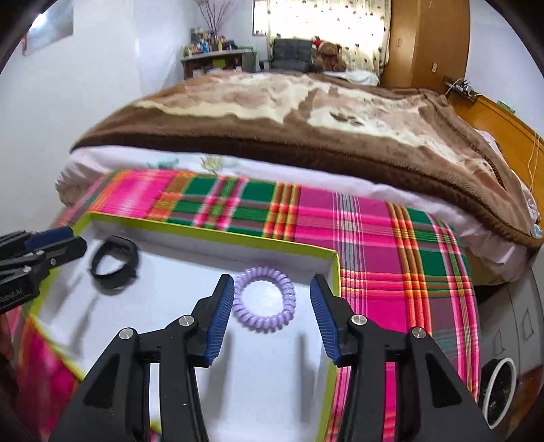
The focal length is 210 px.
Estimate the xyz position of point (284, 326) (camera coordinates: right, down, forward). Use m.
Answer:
(0.010, 0.074, 0.146)

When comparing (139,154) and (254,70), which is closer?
(139,154)

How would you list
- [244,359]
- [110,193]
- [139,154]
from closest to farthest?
1. [244,359]
2. [110,193]
3. [139,154]

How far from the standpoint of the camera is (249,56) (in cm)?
167.6

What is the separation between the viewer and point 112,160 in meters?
0.399

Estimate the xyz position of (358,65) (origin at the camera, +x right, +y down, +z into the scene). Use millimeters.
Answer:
(967, -1788, 1616)

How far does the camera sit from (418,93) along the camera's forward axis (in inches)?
40.33

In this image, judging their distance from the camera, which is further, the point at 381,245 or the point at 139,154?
the point at 139,154

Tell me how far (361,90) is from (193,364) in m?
1.583

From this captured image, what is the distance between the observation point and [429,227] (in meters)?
0.208

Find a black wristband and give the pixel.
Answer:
(114, 266)

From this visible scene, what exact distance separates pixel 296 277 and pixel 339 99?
99.0 centimetres

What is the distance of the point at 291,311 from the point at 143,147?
0.503 metres

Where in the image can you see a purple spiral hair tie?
[263,301]

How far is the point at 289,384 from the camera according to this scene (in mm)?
116

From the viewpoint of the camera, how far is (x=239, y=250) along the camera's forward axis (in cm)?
17.2

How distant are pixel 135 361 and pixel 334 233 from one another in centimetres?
19.6

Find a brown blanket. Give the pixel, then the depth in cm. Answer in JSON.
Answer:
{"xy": [288, 112], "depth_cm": 61.0}

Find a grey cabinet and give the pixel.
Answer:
[524,326]

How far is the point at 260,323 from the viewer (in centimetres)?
14.2

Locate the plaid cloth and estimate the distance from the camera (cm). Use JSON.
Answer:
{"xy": [373, 238], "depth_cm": 20.1}

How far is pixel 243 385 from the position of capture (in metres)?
0.115
